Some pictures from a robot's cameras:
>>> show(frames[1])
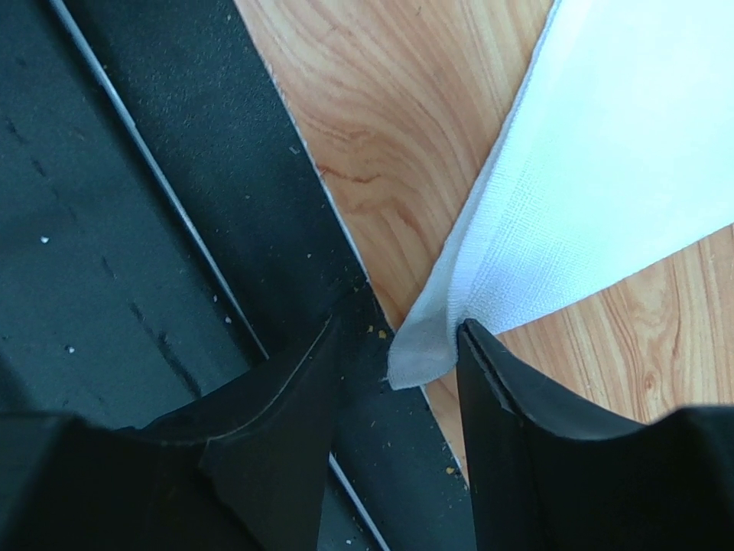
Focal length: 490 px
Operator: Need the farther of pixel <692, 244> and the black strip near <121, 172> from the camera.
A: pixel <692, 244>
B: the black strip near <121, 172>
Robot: A
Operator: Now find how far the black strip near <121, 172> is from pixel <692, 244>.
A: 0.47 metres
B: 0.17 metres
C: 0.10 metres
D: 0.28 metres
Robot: B
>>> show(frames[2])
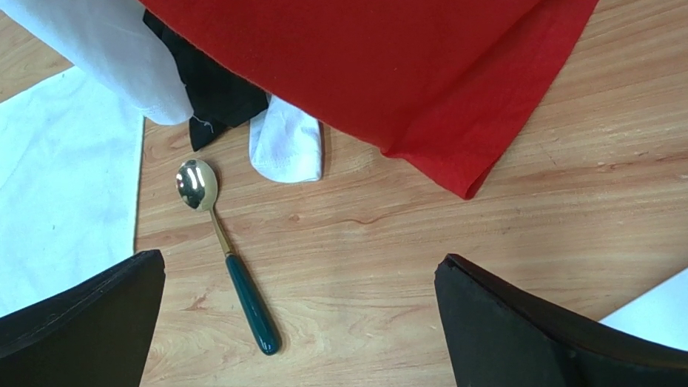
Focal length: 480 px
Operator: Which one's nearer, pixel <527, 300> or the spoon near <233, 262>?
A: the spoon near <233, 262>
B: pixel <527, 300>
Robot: B
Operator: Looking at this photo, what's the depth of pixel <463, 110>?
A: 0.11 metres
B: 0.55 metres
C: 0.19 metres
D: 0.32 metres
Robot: D
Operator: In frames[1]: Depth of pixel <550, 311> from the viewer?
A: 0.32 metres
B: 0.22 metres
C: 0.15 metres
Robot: C
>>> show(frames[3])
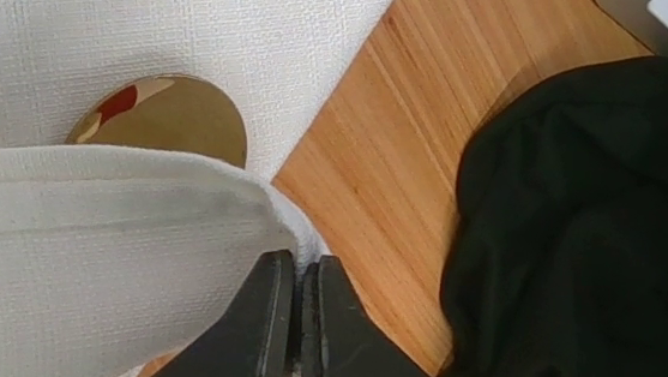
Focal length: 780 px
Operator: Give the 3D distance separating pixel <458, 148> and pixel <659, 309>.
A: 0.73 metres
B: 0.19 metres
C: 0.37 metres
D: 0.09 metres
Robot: D
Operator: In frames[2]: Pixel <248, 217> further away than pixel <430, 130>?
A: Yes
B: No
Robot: A
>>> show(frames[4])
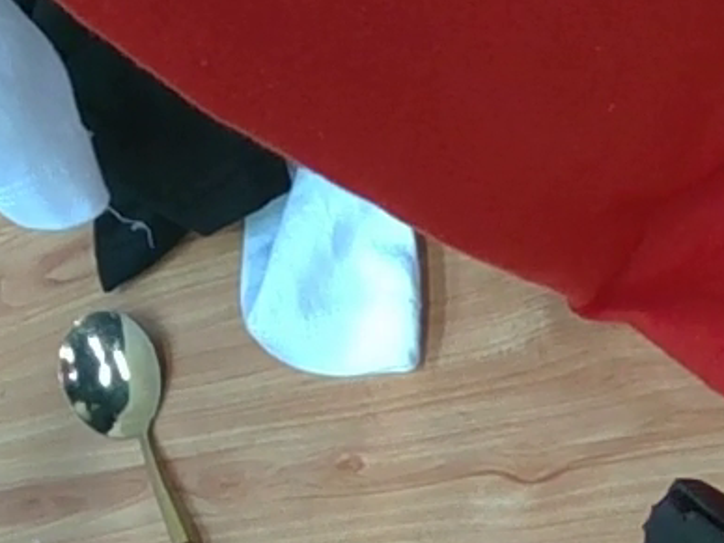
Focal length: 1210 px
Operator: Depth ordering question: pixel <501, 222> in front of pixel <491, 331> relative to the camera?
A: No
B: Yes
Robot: B
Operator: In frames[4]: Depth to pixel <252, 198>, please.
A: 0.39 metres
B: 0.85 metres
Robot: A
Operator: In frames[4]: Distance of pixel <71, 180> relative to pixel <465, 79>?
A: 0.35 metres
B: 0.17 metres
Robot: B
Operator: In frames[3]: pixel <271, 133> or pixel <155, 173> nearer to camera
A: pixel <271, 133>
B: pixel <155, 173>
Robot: B
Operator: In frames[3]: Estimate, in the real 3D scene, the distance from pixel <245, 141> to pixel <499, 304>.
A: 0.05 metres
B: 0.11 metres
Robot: B
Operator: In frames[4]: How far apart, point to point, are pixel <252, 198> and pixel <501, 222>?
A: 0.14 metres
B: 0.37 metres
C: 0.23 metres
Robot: A
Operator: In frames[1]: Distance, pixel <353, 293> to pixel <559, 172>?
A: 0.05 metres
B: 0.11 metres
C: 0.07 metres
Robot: C
